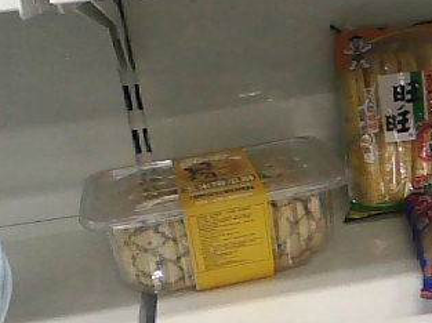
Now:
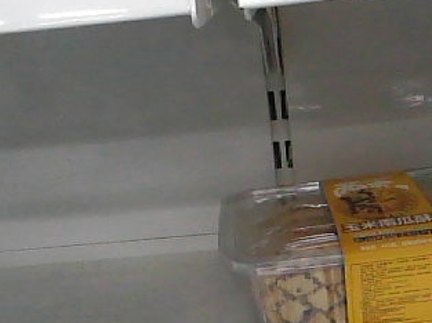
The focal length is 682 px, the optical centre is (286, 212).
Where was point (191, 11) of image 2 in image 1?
[18, 8]
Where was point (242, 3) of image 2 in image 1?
[53, 0]
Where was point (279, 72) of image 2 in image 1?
[131, 69]
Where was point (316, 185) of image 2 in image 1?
[168, 162]
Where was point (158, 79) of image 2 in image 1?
[21, 79]
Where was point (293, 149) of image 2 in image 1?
[150, 136]
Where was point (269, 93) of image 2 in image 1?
[124, 87]
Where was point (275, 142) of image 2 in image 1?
[133, 130]
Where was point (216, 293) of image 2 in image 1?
[86, 264]
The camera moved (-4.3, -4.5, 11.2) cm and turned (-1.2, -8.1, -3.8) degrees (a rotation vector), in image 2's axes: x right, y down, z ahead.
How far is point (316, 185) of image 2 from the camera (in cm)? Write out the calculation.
Match in image 1: (168, 162)
Lens distortion: small
With the camera's turn undone = (168, 162) rotated by (1.2, 8.1, 3.8) degrees = (269, 144)
Shift in x = 269 - 316 = -47 px
Pixels from centre = 269 - 286 = -17 px
Depth = (focal length × move right - pixels from centre × move ahead) / shift = (682 × (-4.3) - (-17) × 11.2) / (-47) = (-2932.6 - (-190.4)) / (-47) = -2742.2 / (-47) = 58.3 cm
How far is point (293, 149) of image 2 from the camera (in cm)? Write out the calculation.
Match in image 1: (150, 136)
Lens distortion: small
With the camera's turn undone = (150, 136) rotated by (1.2, 8.1, 3.8) degrees = (254, 117)
Shift in x = 254 - 293 = -39 px
Pixels from centre = 254 - 286 = -32 px
Depth = (focal length × move right - pixels from centre × move ahead) / shift = (682 × (-4.3) - (-32) × 11.2) / (-39) = (-2932.6 - (-358.4)) / (-39) = -2574.2 / (-39) = 66.0 cm
